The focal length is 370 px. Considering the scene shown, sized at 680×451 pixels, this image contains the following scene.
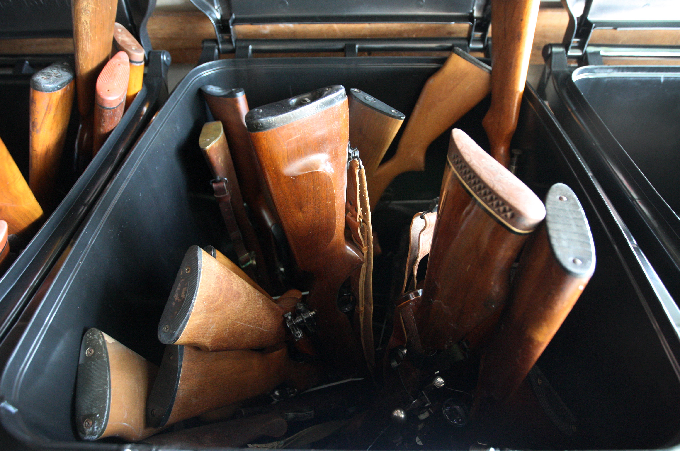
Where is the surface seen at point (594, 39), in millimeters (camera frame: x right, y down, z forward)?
(707, -517, 1028)

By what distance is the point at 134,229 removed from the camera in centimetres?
59

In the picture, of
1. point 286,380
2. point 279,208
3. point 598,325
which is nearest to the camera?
point 598,325

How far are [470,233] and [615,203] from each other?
0.85ft

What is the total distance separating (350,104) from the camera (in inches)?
30.5

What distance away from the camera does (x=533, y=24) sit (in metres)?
0.69

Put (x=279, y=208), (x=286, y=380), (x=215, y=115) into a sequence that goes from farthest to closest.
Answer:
(x=215, y=115) > (x=286, y=380) > (x=279, y=208)

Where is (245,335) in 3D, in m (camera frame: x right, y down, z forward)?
(-0.15, 0.17, 0.57)

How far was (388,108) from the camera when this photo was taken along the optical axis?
0.77 metres

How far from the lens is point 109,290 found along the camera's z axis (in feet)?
1.71

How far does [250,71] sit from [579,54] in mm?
750

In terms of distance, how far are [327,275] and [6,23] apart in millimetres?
1006

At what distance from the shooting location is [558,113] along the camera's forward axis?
2.38 ft

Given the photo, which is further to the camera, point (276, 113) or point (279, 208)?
point (279, 208)

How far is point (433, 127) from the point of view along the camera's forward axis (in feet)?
2.89

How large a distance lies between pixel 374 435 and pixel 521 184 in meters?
0.50

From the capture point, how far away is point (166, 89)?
0.85m

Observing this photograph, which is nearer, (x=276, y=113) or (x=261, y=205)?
(x=276, y=113)

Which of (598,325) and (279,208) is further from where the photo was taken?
(279,208)

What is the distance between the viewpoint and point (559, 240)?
0.33 metres

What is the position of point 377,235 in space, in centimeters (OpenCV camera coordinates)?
(10, 3, 100)

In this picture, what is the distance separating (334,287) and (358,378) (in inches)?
10.2

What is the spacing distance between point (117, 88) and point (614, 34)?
126 centimetres
